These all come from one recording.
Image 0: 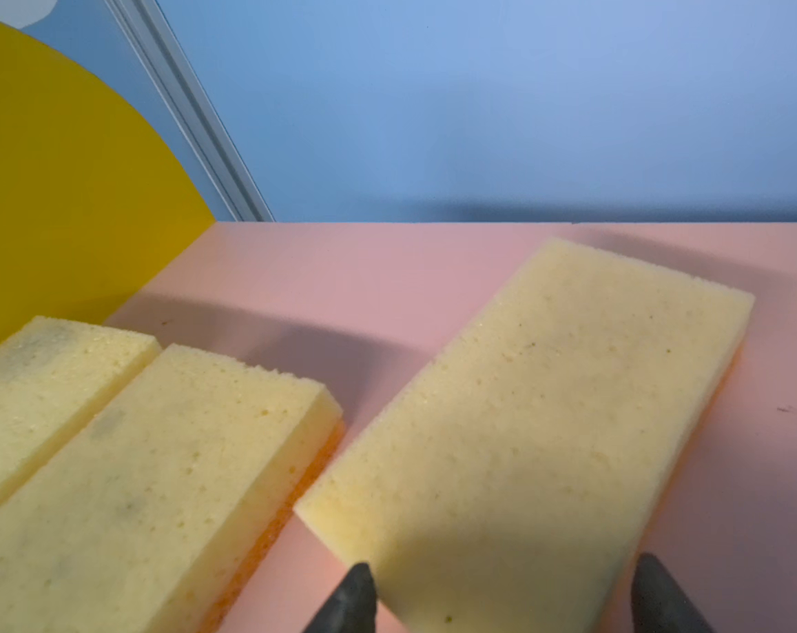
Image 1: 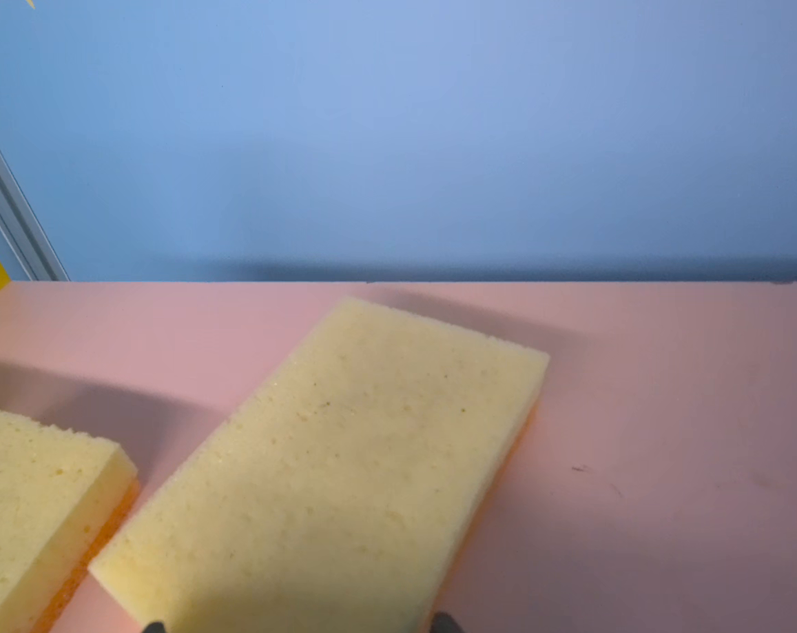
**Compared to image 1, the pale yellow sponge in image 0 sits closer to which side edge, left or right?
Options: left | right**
right

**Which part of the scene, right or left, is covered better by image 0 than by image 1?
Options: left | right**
left

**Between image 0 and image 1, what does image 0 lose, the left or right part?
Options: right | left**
right

